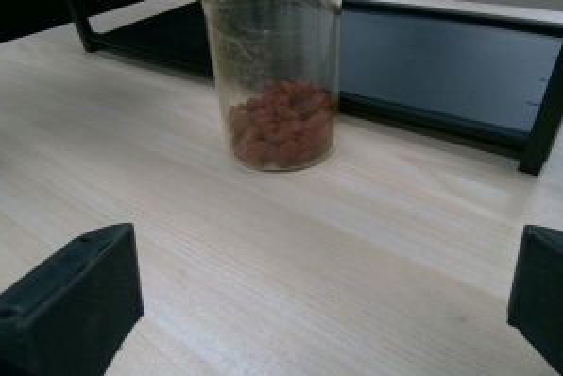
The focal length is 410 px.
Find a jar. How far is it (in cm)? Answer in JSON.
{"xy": [271, 23], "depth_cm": 18.0}
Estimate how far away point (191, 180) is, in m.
0.220
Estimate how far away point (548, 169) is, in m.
0.211
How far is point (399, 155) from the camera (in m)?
0.228
